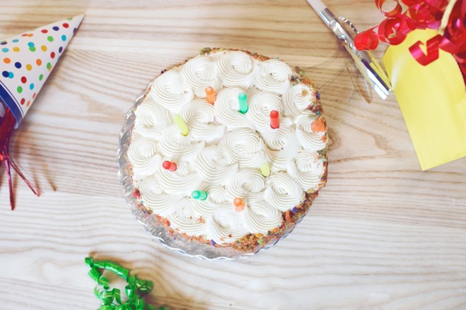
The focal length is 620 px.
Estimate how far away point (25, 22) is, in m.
0.827
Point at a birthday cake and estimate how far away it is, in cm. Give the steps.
Location: (229, 149)
Endpoints: (150, 215), (308, 80)
Size in pixels = sqrt((308 - 150)^2 + (215 - 80)^2) = 208 px
Real size ≈ 23.0 cm
Depth = focal length * real size / size in pixels = 620 * 23.0 / 208 = 68.6 cm
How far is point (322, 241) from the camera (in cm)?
72.7
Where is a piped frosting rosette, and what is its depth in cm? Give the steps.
Location: (244, 148)
Endpoints: (222, 137), (266, 158)
Size in pixels = sqrt((266 - 222)^2 + (158 - 137)^2) = 49 px
Real size ≈ 5.3 cm
Depth = focal length * real size / size in pixels = 620 * 5.3 / 49 = 67.1 cm
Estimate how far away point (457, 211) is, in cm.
72.4
